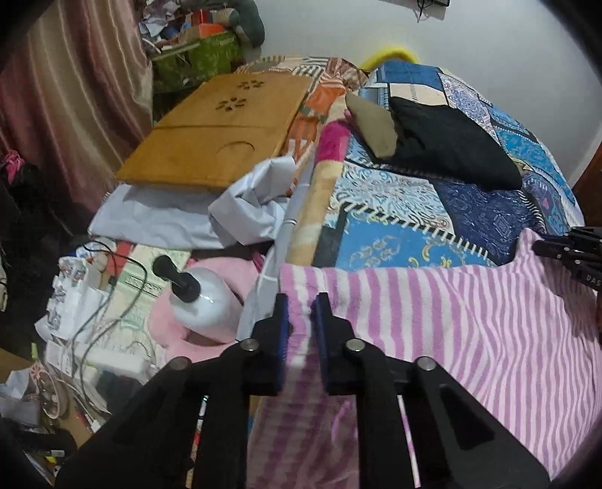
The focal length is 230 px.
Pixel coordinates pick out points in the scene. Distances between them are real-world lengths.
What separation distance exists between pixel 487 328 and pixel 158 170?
1.642 ft

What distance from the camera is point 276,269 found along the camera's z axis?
0.249 m

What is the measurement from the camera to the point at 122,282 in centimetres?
32.5

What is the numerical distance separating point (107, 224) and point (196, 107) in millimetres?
362

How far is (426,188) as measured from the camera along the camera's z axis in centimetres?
24.9

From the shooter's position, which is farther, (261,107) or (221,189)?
(261,107)

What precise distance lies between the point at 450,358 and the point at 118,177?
56.7 centimetres

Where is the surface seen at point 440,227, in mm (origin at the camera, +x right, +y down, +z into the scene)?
(131, -15, 191)

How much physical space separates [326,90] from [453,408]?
0.868 metres

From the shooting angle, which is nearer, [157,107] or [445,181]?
[445,181]

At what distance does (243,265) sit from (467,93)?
0.801 metres

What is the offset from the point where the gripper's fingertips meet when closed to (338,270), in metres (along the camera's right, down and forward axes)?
(0.022, -0.018, 0.007)

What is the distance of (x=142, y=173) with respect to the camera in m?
0.349

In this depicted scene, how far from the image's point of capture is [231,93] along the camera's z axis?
0.508m

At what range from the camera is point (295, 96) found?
0.496 m

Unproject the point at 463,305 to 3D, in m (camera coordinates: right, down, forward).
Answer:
(0.109, 0.042, 0.124)

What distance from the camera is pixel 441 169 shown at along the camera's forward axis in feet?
0.886

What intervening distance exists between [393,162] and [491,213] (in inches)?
6.36

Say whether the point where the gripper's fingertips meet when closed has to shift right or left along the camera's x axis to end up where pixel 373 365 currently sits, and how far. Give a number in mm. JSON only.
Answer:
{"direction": "right", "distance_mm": 23}

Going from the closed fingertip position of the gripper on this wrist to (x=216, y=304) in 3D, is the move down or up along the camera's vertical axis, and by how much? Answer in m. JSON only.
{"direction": "down", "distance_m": 0.028}

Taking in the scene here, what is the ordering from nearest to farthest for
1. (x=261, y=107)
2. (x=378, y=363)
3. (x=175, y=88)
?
1. (x=378, y=363)
2. (x=261, y=107)
3. (x=175, y=88)

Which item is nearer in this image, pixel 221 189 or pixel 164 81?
pixel 221 189

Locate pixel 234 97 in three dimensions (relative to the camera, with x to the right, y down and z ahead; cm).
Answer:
(-17.5, -37.6, 49.3)

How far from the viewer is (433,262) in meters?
0.170

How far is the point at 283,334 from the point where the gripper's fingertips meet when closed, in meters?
0.045

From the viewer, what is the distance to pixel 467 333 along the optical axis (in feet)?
0.367

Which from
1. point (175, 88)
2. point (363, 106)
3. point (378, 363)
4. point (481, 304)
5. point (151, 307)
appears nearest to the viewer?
point (378, 363)
